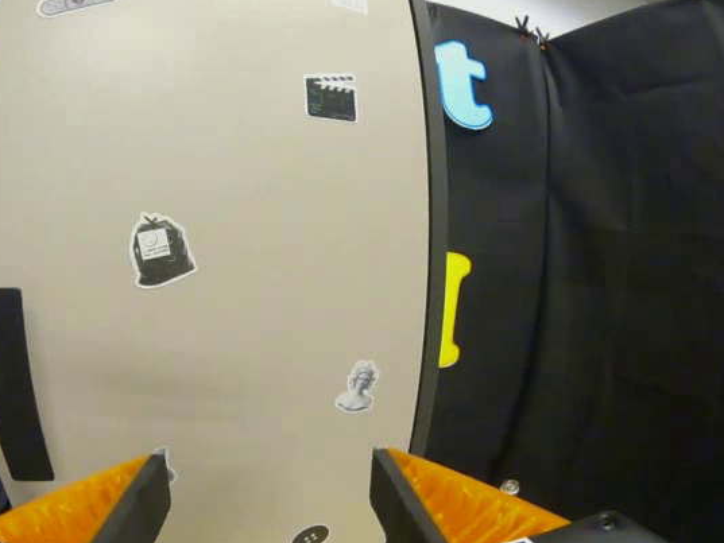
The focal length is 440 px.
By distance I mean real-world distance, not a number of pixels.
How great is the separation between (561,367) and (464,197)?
0.536 metres

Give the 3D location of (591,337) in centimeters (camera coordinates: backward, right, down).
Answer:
(-97.5, 57.2, 17.9)

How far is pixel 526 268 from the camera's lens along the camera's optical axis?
3.409ft

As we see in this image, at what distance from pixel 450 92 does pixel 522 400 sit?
88.9 cm

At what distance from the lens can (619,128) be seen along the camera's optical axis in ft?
2.898

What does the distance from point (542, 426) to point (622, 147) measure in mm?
804

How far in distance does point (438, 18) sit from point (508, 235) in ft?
2.100

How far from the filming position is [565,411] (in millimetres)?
998

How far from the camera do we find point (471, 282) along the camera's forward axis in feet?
3.308

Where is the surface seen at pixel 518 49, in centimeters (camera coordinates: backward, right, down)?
(-100.7, 45.9, -67.5)

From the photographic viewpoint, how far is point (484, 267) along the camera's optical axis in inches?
39.88

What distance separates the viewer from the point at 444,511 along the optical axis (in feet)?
0.347

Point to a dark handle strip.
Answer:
[12,384]

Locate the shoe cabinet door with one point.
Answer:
[193, 268]

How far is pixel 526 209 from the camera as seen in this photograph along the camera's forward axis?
1028 mm

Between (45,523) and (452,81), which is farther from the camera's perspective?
(452,81)

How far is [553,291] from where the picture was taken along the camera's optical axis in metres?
1.033
